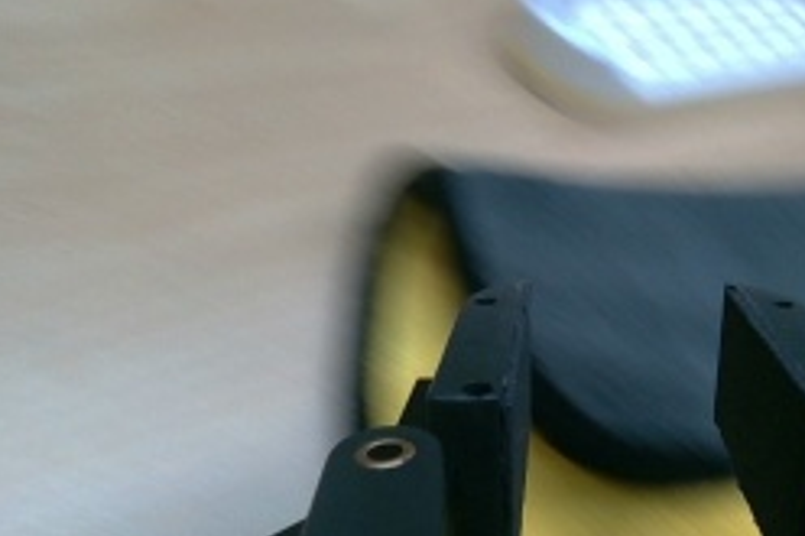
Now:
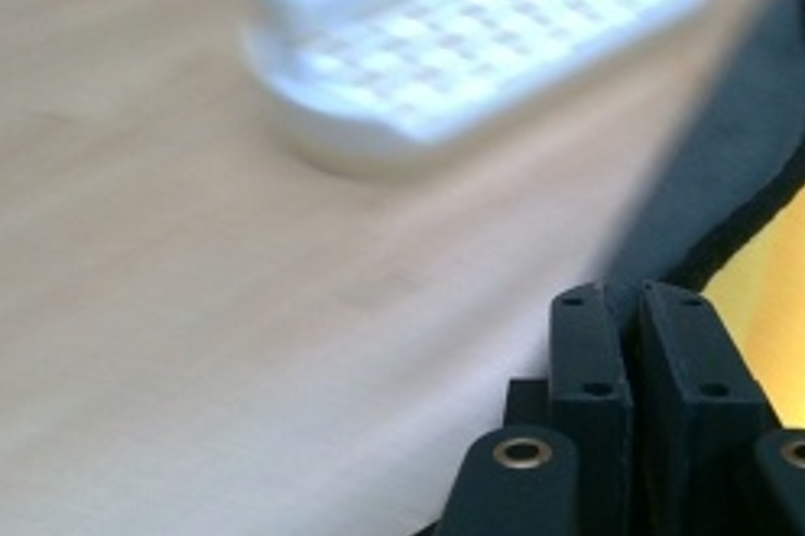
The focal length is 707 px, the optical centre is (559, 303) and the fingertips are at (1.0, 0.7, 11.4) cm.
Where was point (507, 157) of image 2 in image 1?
[695, 138]
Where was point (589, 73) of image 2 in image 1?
[768, 95]
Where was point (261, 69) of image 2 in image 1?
out of view
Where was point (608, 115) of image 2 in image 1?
[774, 134]
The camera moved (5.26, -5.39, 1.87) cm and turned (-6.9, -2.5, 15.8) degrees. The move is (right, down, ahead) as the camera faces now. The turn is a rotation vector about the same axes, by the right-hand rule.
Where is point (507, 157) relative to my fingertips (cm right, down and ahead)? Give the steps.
Same point in image 1: (695, 138)
Lens distortion: small
With the camera's turn undone = (695, 138) rotated by (6.9, 2.5, -15.8) degrees = (668, 7)
Parallax in x = 668 - 507 = 161 px
Pixels from centre = 668 - 559 = 109 px
Depth = (focal length * move right - pixels from centre * move ahead) / parallax = (707 * 5.26 - 109 * 1.87) / 161 = (3718.82 - 203.83) / 161 = 3514.99 / 161 = 21.8 cm
Right of the camera = (x - centre x) * depth / focal length = (507 - 559) * 21.8 / 707 = -1.6 cm
Down from the camera = (y - centre y) * depth / focal length = (157 - 303) * 21.8 / 707 = -4.5 cm
Offset = (right, down, depth) - fingertips = (-1.6, -4.5, 21.8) - (1.0, 0.7, 11.4) = (-2.6, -5.2, 10.4) cm
Is that point where the fingertips would close? no
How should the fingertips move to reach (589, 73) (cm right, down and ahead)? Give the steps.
Same point in image 1: (768, 95)
Lens distortion: small
With the camera's turn undone = (768, 95) rotated by (6.9, 2.5, -15.8) degrees = (732, -61)
Parallax in x = 732 - 589 = 143 px
Pixels from centre = 732 - 559 = 173 px
Depth = (focal length * move right - pixels from centre * move ahead) / parallax = (707 * 5.26 - 173 * 1.87) / 143 = (3718.82 - 323.51) / 143 = 3395.31 / 143 = 23.7 cm
Right of the camera = (x - centre x) * depth / focal length = (589 - 559) * 23.7 / 707 = 1.0 cm
Down from the camera = (y - centre y) * depth / focal length = (73 - 303) * 23.7 / 707 = -7.7 cm
Offset = (right, down, depth) - fingertips = (1.0, -7.7, 23.7) - (1.0, 0.7, 11.4) = (0.0, -8.4, 12.3) cm
Is that point where the fingertips would close? no
